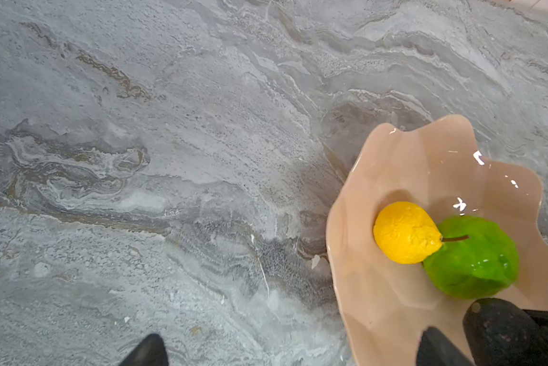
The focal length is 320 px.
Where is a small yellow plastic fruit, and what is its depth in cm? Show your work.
Position in the image: (407, 236)
Endpoints: (382, 249), (429, 216)
Apparent size = sqrt((429 - 382)^2 + (249 - 216)^2) = 57 px
Actual size: about 4.9 cm
Depth = focal length * actual size / apparent size = 320 * 4.9 / 57 = 27.5 cm
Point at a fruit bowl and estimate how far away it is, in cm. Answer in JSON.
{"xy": [426, 166], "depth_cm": 32.3}
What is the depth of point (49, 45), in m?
0.29
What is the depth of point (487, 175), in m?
0.33
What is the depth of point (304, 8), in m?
0.39
